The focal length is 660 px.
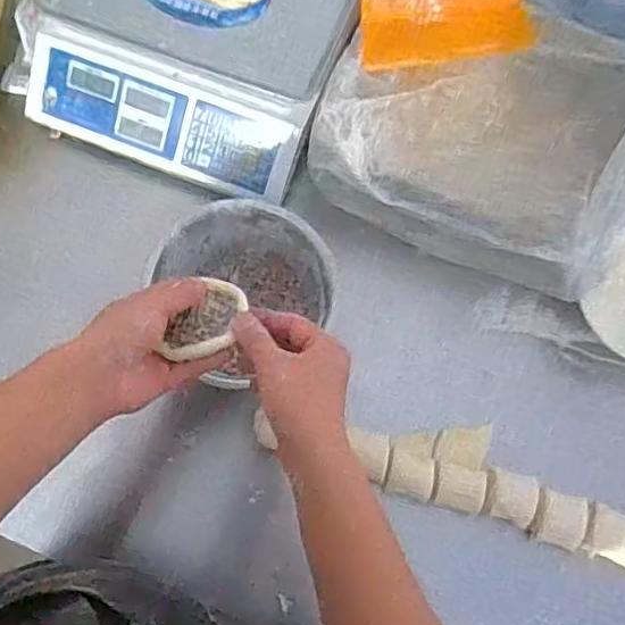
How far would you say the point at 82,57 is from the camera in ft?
2.539

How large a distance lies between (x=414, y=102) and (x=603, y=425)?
1.379ft

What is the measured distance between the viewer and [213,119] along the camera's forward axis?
2.538 feet

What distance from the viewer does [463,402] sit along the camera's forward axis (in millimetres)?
788

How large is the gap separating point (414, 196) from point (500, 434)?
0.942 feet

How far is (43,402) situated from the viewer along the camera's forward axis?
1.394 ft

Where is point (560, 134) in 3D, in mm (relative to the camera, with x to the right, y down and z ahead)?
(270, -194, 794)

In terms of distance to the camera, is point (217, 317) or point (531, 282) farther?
point (531, 282)

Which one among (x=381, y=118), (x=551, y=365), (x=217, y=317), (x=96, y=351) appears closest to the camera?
(x=96, y=351)

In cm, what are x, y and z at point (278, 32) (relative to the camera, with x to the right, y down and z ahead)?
(-4.2, -31.3, 77.4)

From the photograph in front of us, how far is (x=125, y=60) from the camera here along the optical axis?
0.770 meters

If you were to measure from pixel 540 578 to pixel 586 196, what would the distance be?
1.352 ft

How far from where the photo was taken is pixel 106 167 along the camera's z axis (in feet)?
2.673

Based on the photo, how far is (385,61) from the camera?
78.1 centimetres

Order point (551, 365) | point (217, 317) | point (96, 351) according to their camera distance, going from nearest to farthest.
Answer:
point (96, 351), point (217, 317), point (551, 365)

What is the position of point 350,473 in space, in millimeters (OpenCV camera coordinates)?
(25, 112, 456)

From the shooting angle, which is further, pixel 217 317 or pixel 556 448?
pixel 556 448

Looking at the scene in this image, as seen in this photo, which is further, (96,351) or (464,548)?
(464,548)

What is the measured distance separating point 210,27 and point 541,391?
566 mm

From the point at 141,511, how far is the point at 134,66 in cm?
63.7

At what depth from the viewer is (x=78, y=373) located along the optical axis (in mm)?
449

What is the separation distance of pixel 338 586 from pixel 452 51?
61.5cm

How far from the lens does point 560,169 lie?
773 millimetres
